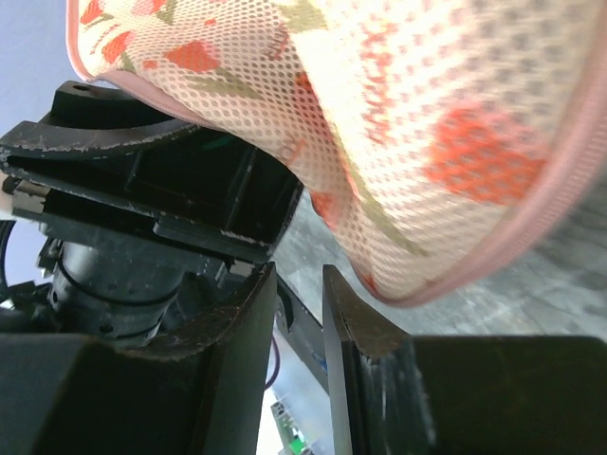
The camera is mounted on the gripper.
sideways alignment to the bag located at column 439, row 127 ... right by 2.9 centimeters
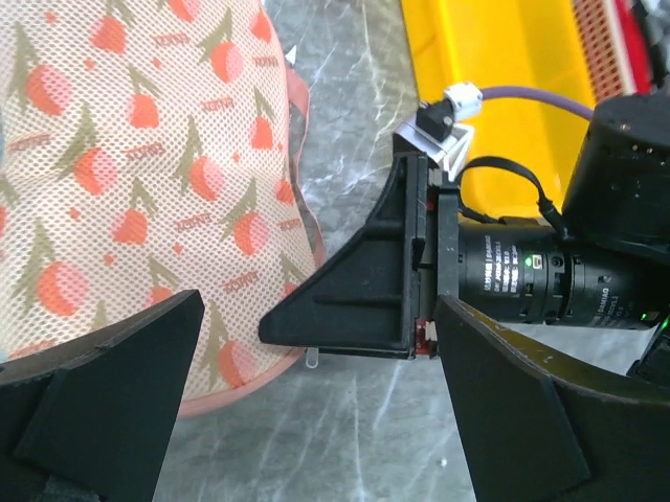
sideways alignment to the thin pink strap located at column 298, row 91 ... left by 2.6 centimeters
